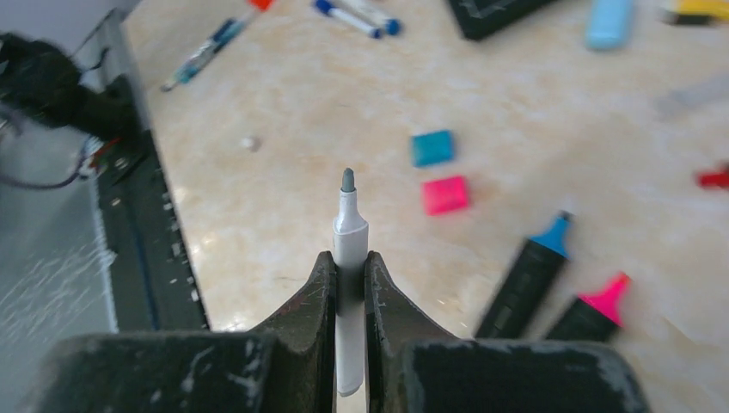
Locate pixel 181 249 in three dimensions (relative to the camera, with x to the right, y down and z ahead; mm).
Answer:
(-202, 44, 409)

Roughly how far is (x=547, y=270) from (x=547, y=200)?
2.04 inches

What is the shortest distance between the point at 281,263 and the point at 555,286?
0.734ft

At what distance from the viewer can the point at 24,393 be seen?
1.485 ft

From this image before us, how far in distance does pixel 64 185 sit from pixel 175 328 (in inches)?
13.87

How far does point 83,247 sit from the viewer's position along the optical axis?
1.614ft

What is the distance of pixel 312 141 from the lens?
1.197ft

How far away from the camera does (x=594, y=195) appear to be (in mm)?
238

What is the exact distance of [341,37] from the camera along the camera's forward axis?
0.387 metres

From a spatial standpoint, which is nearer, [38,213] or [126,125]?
[126,125]

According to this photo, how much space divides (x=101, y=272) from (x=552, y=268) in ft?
1.638

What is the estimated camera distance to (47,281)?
0.510 m

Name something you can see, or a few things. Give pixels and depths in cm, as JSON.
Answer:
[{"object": "white pen", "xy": [350, 237], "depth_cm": 12.1}]

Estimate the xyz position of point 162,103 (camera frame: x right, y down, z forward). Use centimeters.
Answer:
(-28.4, -14.8, 51.7)

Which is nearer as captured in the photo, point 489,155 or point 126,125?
point 489,155

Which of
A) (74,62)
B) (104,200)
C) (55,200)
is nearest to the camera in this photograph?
(74,62)

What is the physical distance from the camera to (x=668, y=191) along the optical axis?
0.221 meters

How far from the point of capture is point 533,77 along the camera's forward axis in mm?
280
